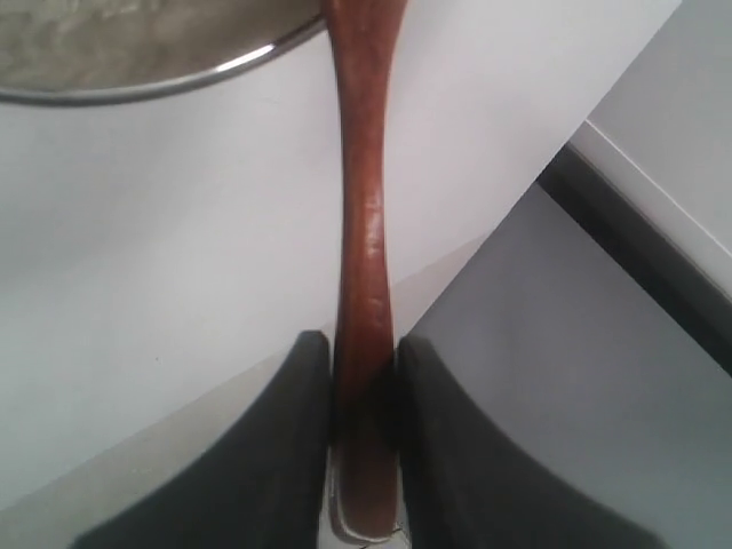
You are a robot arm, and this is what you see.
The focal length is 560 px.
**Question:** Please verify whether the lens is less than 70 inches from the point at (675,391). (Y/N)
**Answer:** Y

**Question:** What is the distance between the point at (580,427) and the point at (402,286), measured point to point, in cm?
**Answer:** Roughly 74.4 centimeters.

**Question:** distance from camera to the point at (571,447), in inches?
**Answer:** Close to 48.5 inches.

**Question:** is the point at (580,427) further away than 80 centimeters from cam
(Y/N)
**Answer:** Y

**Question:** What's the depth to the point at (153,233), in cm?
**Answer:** It's about 26.7 centimeters away.

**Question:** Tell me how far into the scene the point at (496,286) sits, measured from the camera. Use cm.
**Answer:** I'd say 126.8 centimeters.

